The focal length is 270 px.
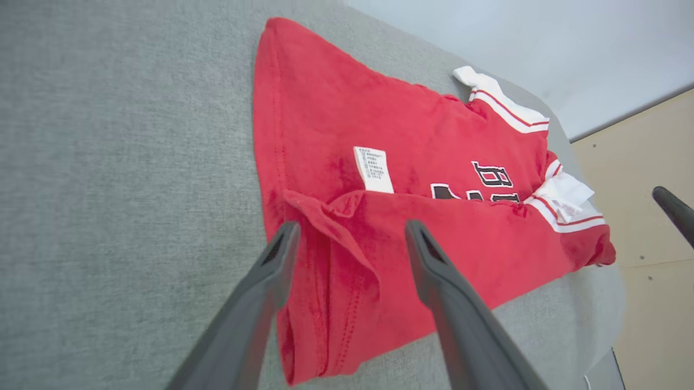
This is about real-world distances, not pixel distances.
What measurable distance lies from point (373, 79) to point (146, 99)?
0.535 ft

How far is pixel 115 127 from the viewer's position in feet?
0.430

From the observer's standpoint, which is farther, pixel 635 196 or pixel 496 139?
pixel 635 196

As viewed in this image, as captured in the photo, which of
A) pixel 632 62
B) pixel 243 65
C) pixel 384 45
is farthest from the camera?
pixel 632 62

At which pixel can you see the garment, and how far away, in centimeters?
[336,108], 19.6 centimeters

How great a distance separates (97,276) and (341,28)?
271 mm

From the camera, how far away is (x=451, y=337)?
6.4 centimetres

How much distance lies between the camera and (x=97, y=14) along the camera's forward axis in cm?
14.8

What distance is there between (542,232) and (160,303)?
330 millimetres

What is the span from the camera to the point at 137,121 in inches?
5.41

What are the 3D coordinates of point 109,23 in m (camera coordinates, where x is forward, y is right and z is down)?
(0.150, -0.141, -0.098)

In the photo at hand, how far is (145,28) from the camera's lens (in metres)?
0.160

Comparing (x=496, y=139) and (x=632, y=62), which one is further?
(x=632, y=62)

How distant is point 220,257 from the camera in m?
0.133

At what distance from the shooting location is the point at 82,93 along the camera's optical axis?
0.129 metres

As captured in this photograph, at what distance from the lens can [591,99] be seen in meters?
0.972

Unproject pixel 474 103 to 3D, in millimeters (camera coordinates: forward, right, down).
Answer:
(313, 149, -98)

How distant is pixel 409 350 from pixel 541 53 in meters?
0.854
